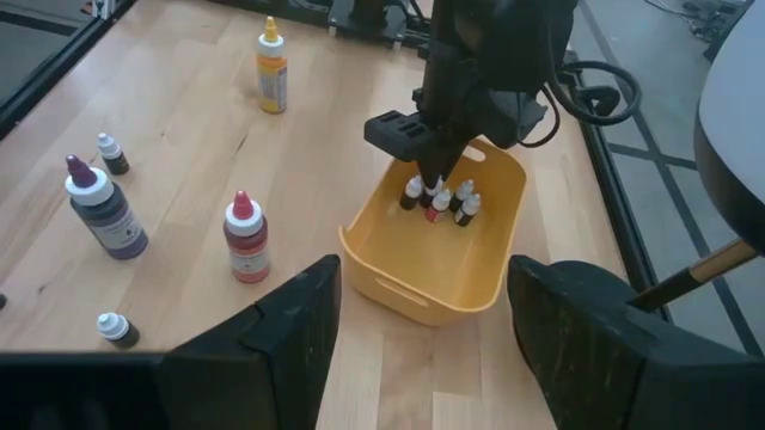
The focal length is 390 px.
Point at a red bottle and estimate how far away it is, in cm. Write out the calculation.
Position in the image: (245, 226)
Edge pixels: (226, 237), (267, 235)
Span in the image = √((267 − 226)² + (237 − 235)²) = 41 px
Real span ≈ 3.1 cm
Distance = focal length × real span ÷ span in the image = 390 × 3.1 ÷ 41 = 29.5 cm
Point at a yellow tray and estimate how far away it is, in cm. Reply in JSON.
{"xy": [426, 266], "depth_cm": 41.2}
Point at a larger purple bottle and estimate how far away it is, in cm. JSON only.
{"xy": [99, 202], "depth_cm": 29.3}
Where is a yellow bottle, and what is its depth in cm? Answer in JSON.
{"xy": [271, 61], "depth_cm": 44.5}
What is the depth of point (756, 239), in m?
0.202
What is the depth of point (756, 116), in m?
0.186
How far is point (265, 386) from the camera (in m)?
0.059
